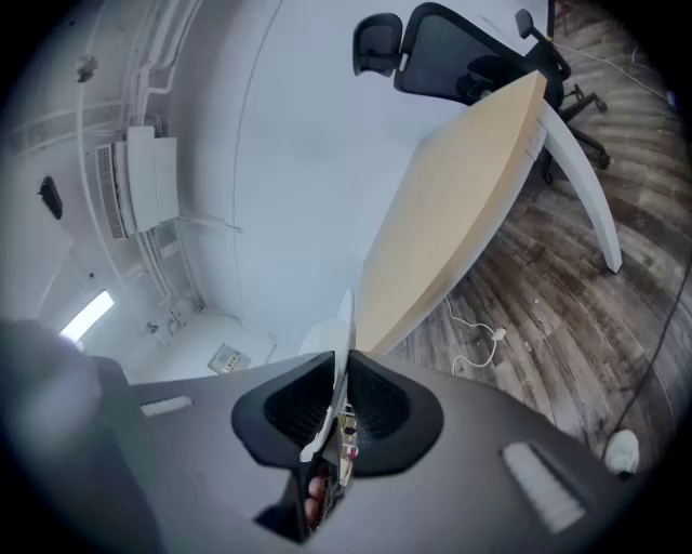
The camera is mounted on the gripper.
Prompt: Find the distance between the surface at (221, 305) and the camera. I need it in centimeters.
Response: About 246.5 centimeters from the camera.

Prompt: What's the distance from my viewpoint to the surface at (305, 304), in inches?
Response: The surface at (305, 304) sits about 71.5 inches away.

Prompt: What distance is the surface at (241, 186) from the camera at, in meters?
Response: The surface at (241, 186) sits about 1.242 meters away.

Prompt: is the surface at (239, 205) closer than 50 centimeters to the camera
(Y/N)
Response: N.

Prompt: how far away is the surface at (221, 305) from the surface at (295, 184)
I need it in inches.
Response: Around 101.6 inches.

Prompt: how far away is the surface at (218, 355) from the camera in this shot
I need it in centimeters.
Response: 215.6 centimeters, roughly.

